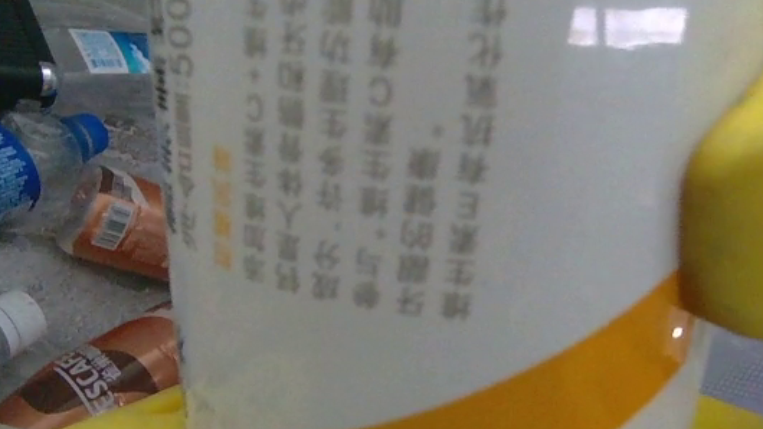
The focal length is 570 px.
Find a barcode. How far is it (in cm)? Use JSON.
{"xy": [118, 218], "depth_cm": 33.1}
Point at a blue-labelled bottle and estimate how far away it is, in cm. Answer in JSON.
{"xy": [6, 167], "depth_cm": 31.2}
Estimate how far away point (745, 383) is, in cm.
31.4
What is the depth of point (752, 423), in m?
0.069
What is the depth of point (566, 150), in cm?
4.1
